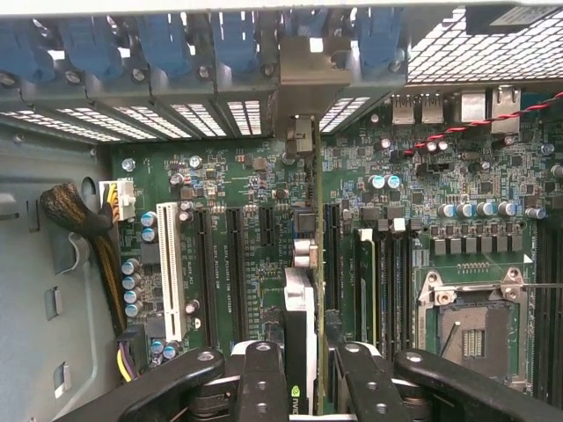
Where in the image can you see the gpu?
(301,308)

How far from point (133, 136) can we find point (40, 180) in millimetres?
53

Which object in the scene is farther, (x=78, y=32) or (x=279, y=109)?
(x=279, y=109)

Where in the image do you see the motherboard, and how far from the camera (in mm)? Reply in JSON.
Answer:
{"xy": [237, 184], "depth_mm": 221}

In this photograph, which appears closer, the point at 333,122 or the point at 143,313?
the point at 333,122

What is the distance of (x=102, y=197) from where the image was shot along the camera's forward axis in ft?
0.624

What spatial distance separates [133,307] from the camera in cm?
21.8

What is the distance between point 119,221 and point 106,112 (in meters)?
0.106

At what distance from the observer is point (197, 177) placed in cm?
22.0

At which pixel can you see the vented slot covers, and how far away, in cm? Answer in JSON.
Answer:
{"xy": [166, 115], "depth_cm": 14.0}

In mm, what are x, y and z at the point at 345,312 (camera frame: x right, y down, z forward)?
(43, 64, 229)

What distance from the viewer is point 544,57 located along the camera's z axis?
0.152m

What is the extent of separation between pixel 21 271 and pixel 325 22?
0.153 meters

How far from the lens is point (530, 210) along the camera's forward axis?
0.747 ft

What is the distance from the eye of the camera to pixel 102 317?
8.24 inches

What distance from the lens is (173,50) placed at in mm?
97

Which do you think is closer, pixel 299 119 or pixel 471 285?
pixel 299 119

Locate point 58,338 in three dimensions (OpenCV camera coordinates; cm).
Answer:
(-10.8, 6.0, 16.7)

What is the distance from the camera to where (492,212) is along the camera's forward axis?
221 millimetres

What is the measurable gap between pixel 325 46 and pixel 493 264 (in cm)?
19.8
